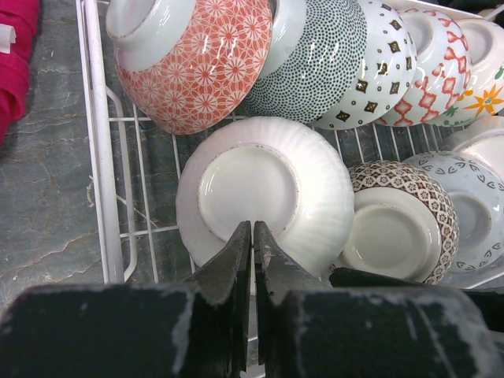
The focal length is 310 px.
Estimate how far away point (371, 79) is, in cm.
22.5
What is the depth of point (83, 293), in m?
0.034
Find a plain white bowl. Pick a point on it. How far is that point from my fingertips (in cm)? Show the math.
Where the fingertips would meet: at (251, 228), depth ≈ 14.9 cm
Plain white bowl: at (268, 169), depth ≈ 15.8 cm
Ahead = object depth − fingertip depth = 15.8 − 14.9 = 0.9 cm
Right of the fingertips ≈ 0.9 cm
Down from the fingertips ≈ -2.9 cm
Total distance = √(ahead² + right² + down²) = √(0.9² + 0.9² + (-2.9)²) = 3.2 cm
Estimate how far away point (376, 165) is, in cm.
23.4
